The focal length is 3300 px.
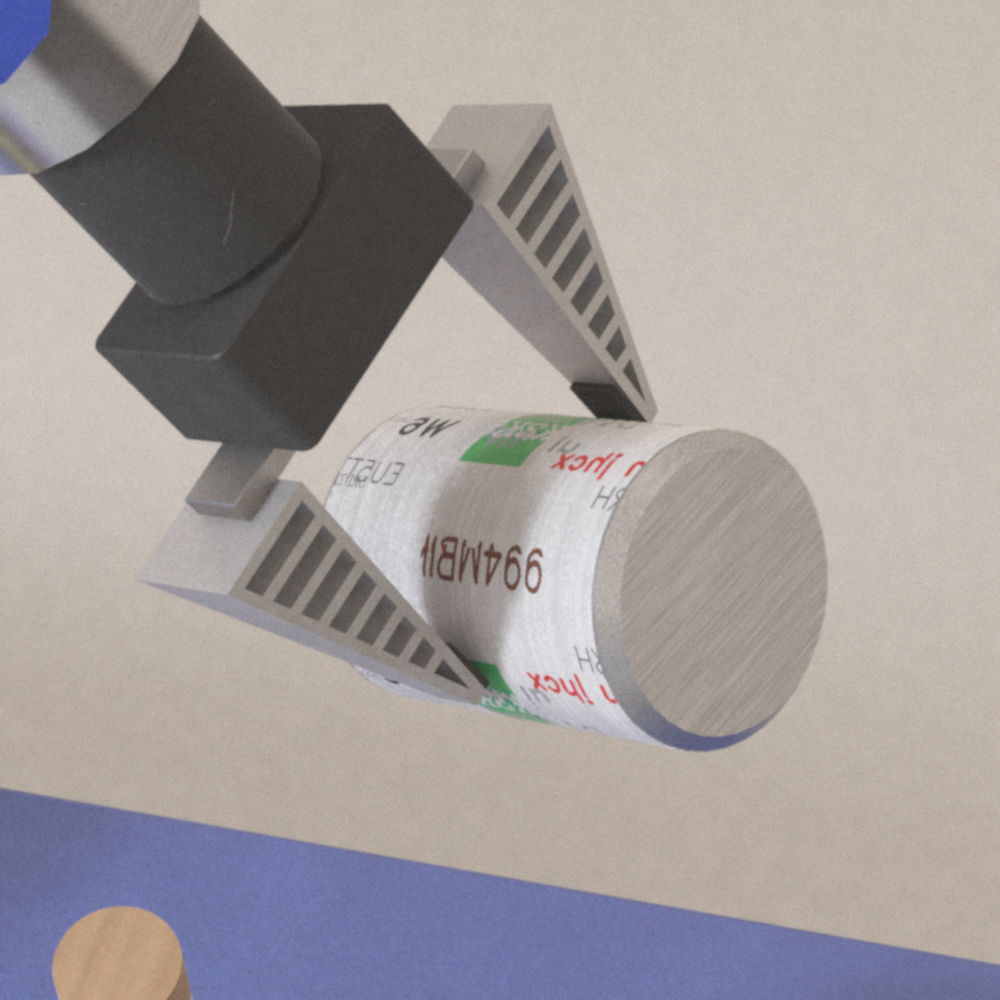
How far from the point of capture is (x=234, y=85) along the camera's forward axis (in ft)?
2.272

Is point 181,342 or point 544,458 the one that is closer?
point 181,342

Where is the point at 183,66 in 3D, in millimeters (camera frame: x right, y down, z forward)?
(-65, -89, 681)

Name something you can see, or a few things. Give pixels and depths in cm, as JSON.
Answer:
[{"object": "can", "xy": [597, 566], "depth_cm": 73.1}]

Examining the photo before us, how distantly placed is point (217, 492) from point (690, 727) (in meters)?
0.120

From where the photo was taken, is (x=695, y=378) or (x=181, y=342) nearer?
(x=181, y=342)

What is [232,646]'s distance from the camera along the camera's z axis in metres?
2.143

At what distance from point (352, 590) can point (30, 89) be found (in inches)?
5.69

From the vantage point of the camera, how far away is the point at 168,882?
1.035m

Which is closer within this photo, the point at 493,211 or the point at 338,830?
the point at 493,211

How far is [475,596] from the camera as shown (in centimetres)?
76.2

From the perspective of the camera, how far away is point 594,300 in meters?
0.777

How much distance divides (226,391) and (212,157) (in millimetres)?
51

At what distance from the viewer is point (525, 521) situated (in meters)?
0.753

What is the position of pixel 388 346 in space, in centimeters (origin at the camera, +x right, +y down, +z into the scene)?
(-7.7, -10.6, 227.6)

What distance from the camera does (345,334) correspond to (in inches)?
28.08

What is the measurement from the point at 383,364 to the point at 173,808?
0.367 meters

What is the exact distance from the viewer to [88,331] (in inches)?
90.32
